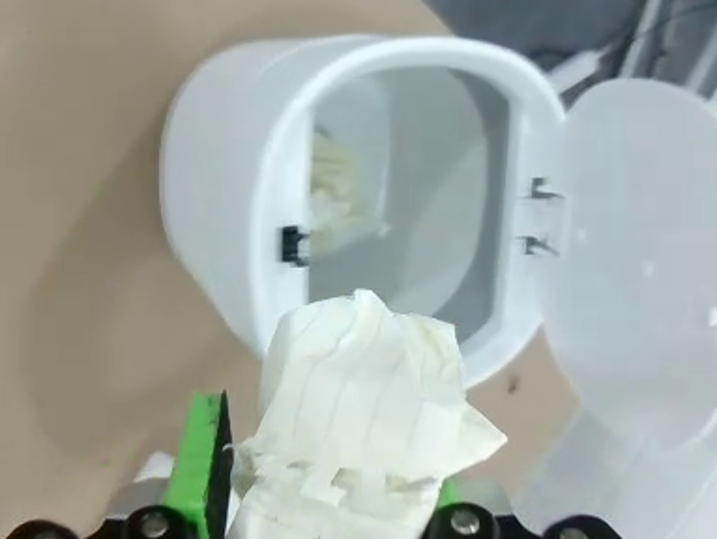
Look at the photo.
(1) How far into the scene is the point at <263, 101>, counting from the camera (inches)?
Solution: 8.4
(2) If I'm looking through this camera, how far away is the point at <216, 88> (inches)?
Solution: 10.4
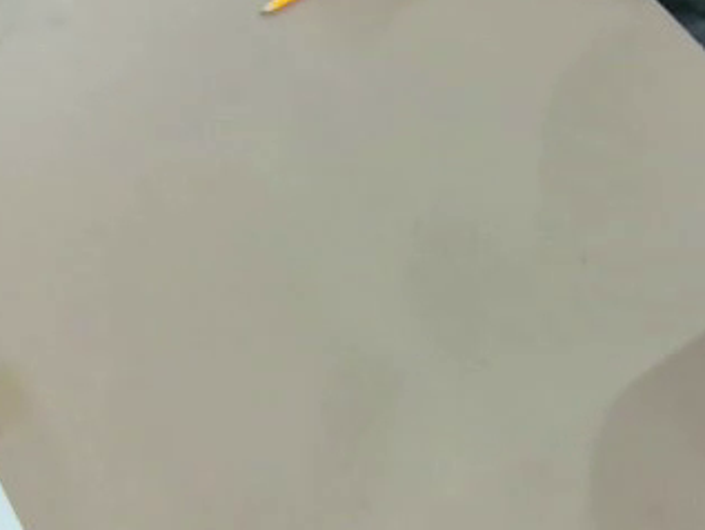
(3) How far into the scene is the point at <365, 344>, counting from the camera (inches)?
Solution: 19.4
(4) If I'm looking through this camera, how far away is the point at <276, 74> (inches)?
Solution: 22.7
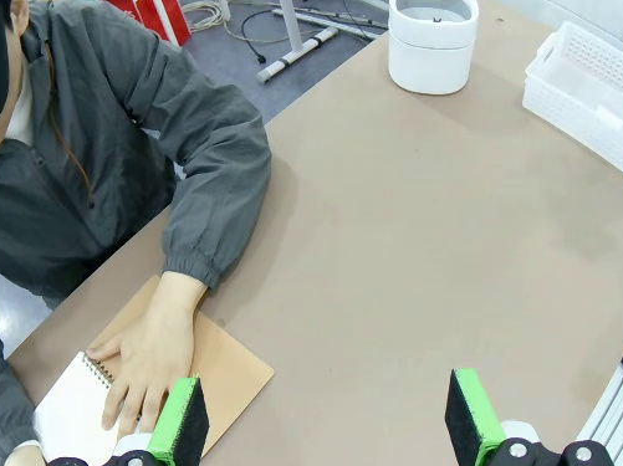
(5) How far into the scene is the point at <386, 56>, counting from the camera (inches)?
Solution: 28.7
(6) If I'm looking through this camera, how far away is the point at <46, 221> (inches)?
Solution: 21.4
